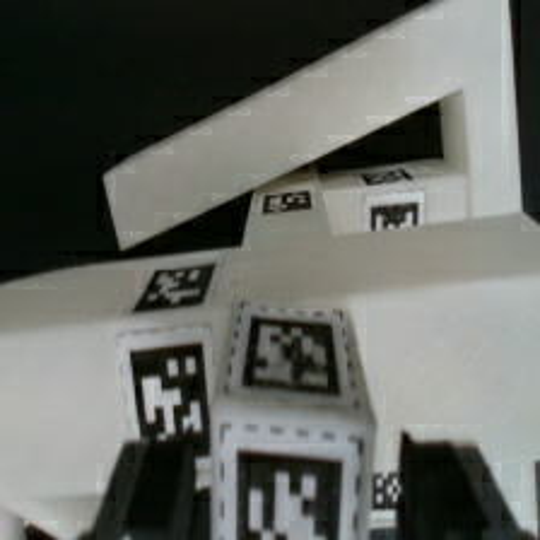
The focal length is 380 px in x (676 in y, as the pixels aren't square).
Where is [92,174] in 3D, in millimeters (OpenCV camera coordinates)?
(-92, -26, 194)

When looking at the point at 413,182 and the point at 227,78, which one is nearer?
the point at 413,182

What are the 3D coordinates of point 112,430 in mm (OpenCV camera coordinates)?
(-46, 26, 108)

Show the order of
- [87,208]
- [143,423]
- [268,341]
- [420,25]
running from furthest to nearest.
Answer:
[87,208] → [420,25] → [143,423] → [268,341]

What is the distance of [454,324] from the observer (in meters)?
0.096

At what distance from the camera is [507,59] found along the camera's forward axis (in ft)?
0.482

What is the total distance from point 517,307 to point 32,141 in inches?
8.30

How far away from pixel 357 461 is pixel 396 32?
111 millimetres

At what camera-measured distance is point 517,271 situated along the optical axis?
9.5 centimetres

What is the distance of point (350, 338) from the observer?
8.7 centimetres

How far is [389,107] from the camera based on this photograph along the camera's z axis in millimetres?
153

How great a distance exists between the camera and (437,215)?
16.0cm

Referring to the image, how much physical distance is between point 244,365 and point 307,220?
67mm

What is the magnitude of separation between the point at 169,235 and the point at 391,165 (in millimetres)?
113

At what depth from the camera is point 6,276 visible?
20.8cm

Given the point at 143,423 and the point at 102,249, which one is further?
the point at 102,249

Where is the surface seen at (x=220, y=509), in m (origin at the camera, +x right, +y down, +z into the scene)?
(-0.010, 0.027, 0.074)

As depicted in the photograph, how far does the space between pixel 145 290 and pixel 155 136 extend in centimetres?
8.8

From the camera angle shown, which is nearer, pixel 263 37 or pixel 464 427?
pixel 464 427

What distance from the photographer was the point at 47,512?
12.1 centimetres

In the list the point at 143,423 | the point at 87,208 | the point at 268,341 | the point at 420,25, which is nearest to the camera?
the point at 268,341

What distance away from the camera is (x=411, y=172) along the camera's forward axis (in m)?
0.170
